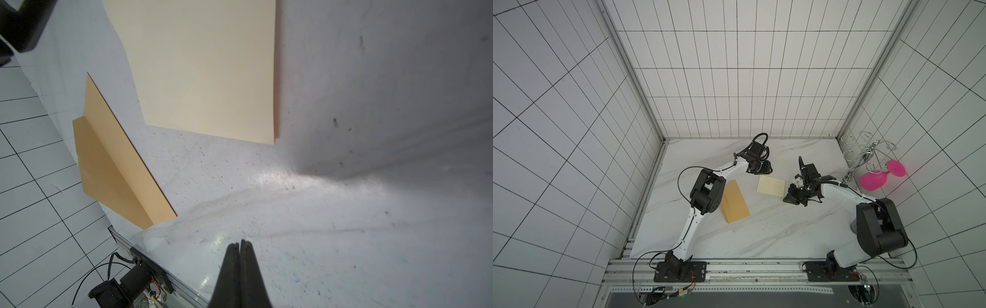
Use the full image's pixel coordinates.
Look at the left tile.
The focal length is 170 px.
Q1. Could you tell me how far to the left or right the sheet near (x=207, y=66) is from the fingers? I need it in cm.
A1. Probably 2.5 cm to the left.

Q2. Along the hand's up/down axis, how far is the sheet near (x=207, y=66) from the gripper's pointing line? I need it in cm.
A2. Should be 8.5 cm up.

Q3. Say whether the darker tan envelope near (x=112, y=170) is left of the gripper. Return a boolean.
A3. True

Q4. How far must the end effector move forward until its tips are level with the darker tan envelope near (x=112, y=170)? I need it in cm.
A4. 20.3 cm forward.

